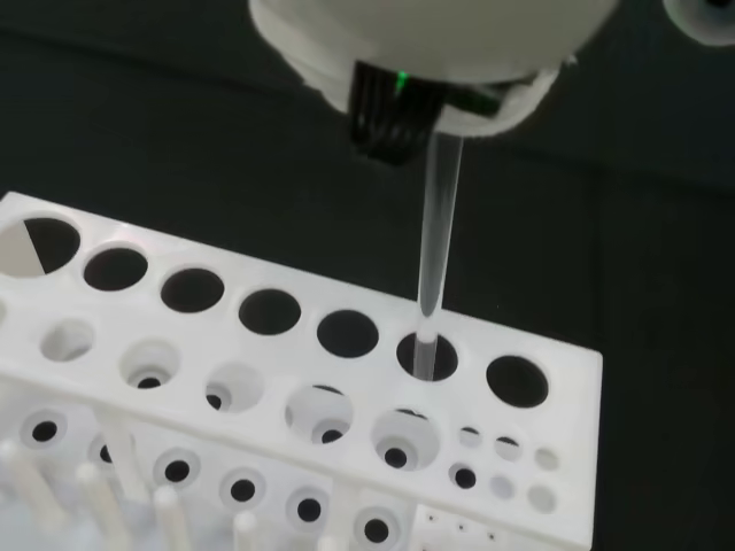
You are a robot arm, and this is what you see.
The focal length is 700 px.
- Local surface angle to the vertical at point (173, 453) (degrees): 67
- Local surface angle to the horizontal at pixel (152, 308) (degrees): 1
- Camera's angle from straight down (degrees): 39
